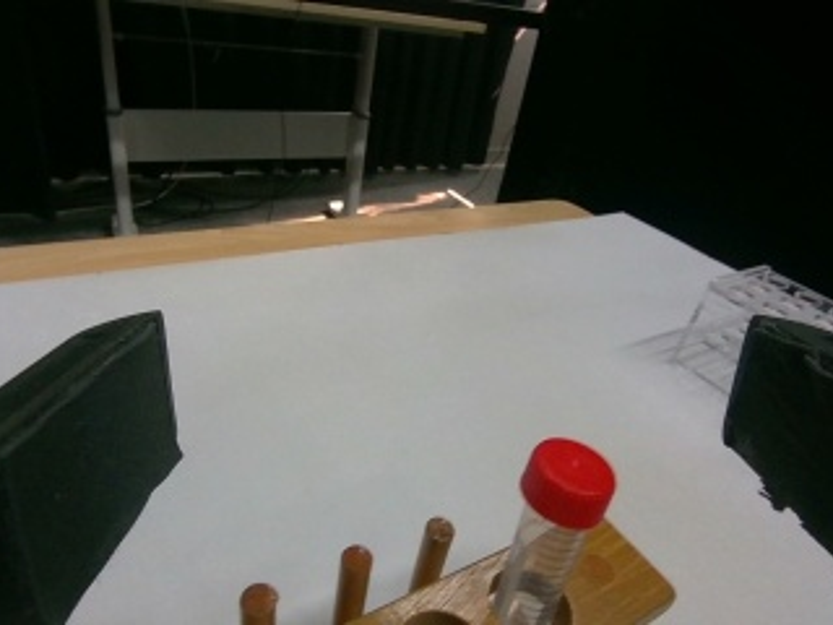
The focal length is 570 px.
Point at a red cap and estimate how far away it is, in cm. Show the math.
Pixel: (568, 475)
Opposite edges: (530, 464), (607, 502)
Apparent size = √((607 - 530)² + (502 - 464)²) = 86 px
Physical size ≈ 1.9 cm
Depth = focal length × physical size / apparent size = 570 × 1.9 / 86 = 12.6 cm
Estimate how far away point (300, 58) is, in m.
2.029
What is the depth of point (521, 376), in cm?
39.0
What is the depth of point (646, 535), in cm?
28.9
